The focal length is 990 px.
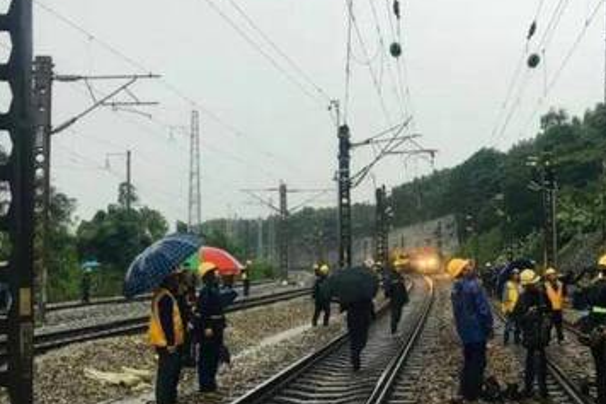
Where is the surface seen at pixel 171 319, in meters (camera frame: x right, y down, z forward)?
(-1.66, 1.49, 12.88)

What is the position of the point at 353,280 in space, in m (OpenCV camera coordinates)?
(0.93, 1.43, 18.12)

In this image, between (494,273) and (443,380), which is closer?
(443,380)

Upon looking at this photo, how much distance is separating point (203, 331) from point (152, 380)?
345 centimetres

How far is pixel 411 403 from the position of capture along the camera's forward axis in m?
14.1

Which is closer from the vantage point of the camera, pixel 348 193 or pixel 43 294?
pixel 43 294

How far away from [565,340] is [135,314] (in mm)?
17244

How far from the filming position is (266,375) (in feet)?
60.3

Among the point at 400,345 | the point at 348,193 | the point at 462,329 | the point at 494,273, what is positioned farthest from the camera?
the point at 494,273

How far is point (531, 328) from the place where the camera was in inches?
544

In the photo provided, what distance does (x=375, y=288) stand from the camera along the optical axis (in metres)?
18.7

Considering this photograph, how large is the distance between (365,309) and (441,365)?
2.26m

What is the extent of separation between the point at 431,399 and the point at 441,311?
1156 inches

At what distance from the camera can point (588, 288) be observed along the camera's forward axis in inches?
493

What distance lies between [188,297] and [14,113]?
185 inches

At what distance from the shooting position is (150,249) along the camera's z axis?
13488 millimetres

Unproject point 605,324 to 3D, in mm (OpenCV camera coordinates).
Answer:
(3790, 1546, 12192)

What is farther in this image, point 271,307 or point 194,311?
point 271,307

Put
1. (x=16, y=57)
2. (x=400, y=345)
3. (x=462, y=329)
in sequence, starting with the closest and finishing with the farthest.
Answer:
1. (x=16, y=57)
2. (x=462, y=329)
3. (x=400, y=345)

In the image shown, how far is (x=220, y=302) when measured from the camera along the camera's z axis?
15.2 meters

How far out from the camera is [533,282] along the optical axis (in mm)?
14394

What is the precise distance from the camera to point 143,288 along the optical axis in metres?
12.9

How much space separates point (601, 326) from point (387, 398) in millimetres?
3602
